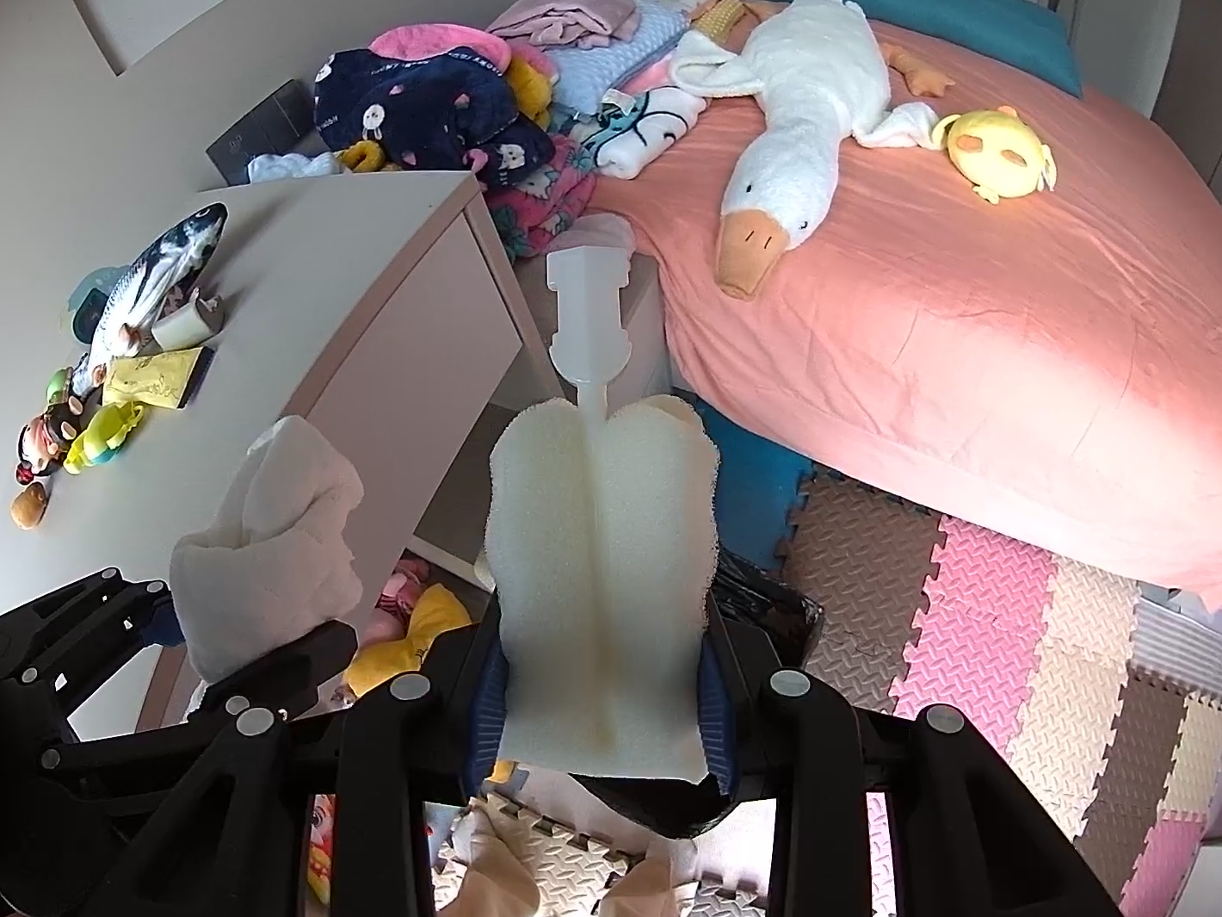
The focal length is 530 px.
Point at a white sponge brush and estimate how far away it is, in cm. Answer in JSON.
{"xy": [601, 521], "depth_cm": 9.7}
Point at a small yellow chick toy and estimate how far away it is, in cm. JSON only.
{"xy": [994, 148], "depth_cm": 55.2}
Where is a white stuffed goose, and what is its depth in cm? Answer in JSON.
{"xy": [812, 66], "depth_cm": 61.7}
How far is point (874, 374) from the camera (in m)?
0.657
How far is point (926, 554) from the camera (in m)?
0.829
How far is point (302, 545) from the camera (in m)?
0.124
